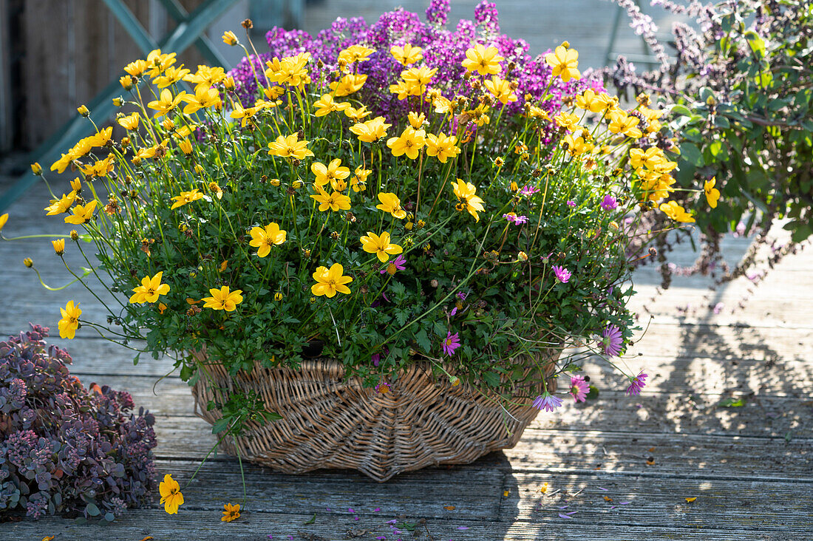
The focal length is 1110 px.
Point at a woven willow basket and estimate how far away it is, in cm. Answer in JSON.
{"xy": [364, 418], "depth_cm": 125.1}
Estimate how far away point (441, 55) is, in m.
1.32
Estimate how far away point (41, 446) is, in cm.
122.1
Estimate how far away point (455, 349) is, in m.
1.20
